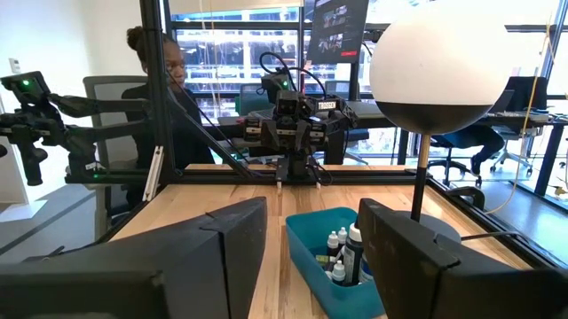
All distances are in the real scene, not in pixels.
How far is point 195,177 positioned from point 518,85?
3.081 m

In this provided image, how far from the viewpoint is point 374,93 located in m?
0.430

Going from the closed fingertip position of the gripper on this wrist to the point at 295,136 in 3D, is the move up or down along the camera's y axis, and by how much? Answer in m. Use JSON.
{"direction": "up", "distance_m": 0.070}

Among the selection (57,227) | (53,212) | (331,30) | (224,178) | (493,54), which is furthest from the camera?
(53,212)

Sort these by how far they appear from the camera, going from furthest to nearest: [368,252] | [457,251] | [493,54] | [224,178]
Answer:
1. [224,178]
2. [493,54]
3. [368,252]
4. [457,251]

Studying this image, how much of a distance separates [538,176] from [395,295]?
3.714 meters

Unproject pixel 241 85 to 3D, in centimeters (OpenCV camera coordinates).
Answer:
(-52.8, -84.4, 322.2)

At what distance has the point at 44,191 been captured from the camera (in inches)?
103.88

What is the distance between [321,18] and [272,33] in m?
1.999

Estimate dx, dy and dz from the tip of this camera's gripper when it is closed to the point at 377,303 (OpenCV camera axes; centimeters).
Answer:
(9.8, 15.7, 24.0)

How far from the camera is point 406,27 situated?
0.390 metres

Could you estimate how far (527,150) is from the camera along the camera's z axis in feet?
10.169

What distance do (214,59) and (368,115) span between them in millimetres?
2576

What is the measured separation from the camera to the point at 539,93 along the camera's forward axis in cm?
273.6

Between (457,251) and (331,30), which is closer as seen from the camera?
(457,251)

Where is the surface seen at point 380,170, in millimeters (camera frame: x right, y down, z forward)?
(279, 31, 875)

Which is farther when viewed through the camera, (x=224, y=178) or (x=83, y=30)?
(x=83, y=30)

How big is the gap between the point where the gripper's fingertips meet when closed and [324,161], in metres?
0.907

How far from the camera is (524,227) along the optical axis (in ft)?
7.312

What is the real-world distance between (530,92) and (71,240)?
3.984 metres

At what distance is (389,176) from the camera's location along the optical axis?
2.669 ft

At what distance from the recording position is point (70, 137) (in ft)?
2.394

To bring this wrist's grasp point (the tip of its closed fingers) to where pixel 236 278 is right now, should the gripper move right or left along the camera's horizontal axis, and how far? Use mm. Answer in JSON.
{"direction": "left", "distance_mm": 23}

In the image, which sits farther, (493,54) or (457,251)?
(493,54)

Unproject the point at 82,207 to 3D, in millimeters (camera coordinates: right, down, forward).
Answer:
(-1811, 415, 2486)

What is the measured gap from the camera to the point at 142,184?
78.0cm

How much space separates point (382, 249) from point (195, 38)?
3513 mm
